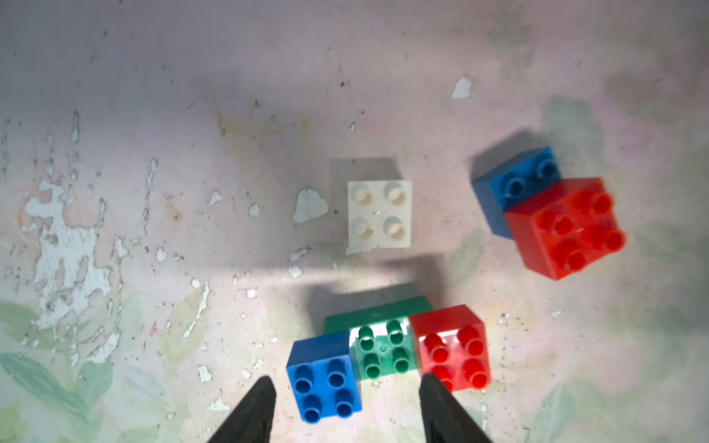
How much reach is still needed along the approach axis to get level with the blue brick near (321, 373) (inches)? 0.7in.
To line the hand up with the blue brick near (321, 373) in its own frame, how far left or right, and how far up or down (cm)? Left by 1.2cm, down by 2.1cm.
